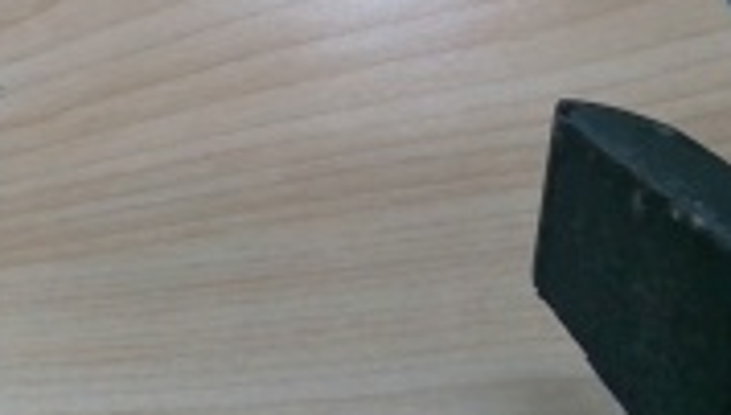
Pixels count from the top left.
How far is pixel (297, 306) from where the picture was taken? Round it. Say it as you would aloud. fourteen centimetres
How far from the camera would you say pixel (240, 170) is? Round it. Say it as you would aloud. fifteen centimetres
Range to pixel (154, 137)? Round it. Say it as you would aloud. sixteen centimetres
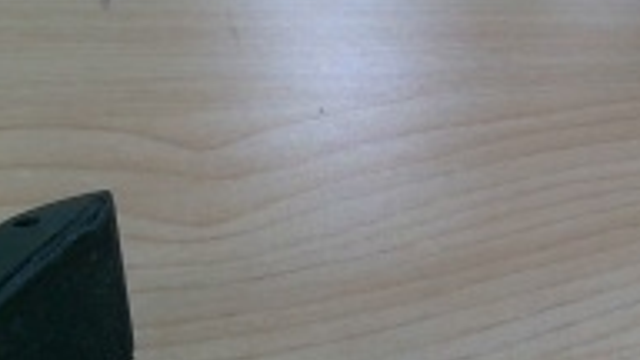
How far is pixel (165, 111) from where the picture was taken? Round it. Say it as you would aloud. nineteen centimetres
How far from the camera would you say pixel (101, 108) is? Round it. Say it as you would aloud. nineteen centimetres
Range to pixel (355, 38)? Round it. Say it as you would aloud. twenty-two centimetres
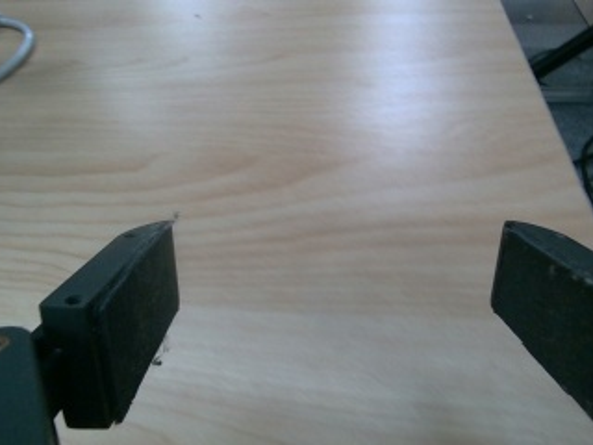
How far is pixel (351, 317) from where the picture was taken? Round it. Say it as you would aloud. fifteen centimetres
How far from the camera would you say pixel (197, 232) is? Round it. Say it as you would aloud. eighteen centimetres
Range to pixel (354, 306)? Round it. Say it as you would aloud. fifteen centimetres
